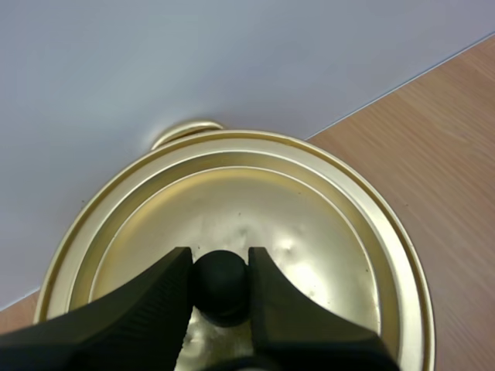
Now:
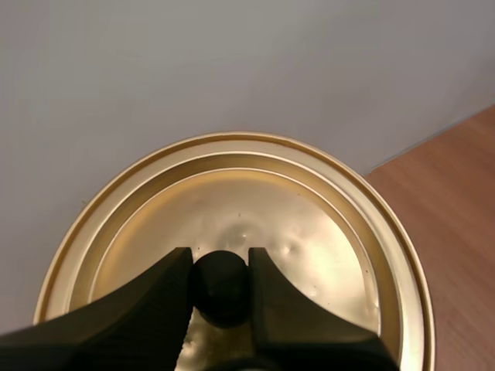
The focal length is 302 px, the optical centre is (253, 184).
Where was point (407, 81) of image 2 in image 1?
out of view
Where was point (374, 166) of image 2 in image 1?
[445, 59]
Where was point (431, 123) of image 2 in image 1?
out of view
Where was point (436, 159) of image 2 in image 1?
out of view
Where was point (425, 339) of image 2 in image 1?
moved
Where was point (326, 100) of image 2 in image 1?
out of view
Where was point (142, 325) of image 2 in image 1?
on the gripper
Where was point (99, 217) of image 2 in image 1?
moved
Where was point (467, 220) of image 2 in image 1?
out of view
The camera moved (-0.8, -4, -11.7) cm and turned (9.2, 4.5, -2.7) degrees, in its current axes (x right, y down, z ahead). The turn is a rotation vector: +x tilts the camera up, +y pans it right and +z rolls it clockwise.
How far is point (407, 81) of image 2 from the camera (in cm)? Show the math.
Same point in image 1: out of view, so can't triangulate
Depth by eye: about 31.5 cm
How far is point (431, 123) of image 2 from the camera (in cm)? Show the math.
Same point in image 1: out of view, so can't triangulate
Depth by eye: about 44.4 cm
